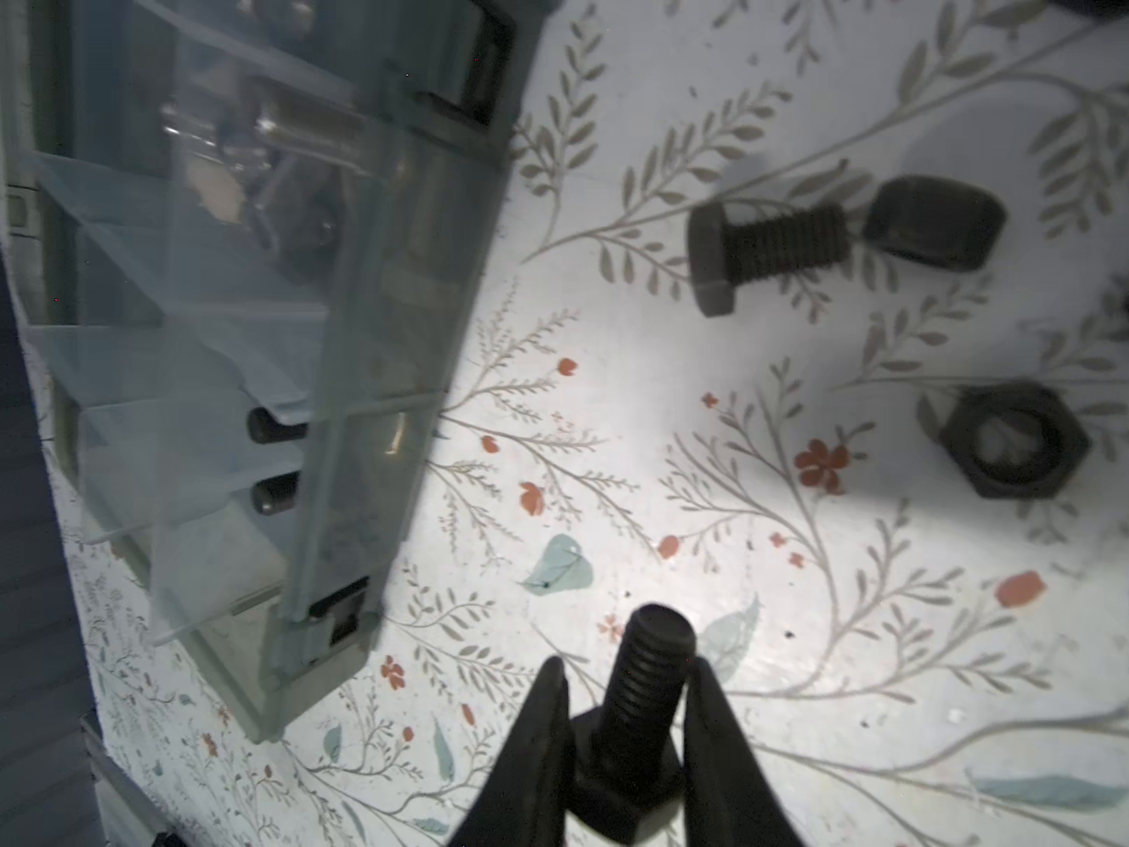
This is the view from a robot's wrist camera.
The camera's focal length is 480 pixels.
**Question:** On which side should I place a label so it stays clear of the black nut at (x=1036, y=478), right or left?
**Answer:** left

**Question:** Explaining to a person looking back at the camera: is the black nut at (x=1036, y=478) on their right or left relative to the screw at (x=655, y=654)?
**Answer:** left

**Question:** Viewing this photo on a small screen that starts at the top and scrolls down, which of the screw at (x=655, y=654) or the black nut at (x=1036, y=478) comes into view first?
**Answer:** the black nut

